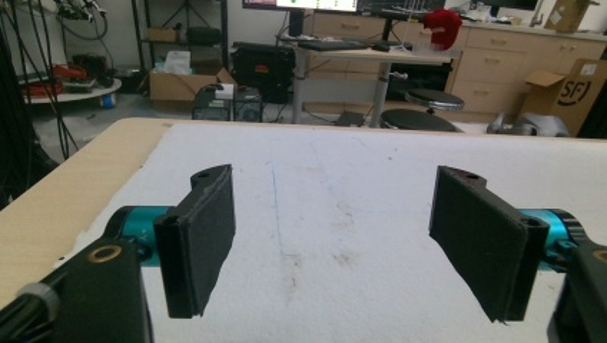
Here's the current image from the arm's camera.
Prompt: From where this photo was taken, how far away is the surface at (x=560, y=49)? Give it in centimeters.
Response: 268.5 centimeters

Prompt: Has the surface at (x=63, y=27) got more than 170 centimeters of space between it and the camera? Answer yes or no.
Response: yes

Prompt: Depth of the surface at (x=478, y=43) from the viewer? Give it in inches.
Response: 102.1 inches

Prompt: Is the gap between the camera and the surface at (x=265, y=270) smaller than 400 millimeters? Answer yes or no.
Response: yes

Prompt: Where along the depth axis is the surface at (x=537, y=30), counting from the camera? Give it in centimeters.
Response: 260.7 centimeters

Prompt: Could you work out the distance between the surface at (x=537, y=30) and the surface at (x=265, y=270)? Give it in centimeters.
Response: 337.2 centimeters

